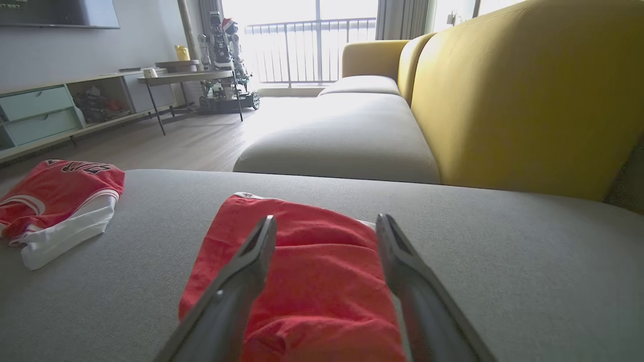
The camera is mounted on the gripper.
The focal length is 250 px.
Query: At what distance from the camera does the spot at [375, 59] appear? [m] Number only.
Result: 2.540
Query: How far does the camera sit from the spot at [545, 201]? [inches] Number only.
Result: 15.3
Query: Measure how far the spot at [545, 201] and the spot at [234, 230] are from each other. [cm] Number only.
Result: 46.8
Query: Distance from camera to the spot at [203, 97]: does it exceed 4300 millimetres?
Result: nope
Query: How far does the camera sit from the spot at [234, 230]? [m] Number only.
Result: 0.220
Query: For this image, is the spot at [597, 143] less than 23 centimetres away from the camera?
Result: nope
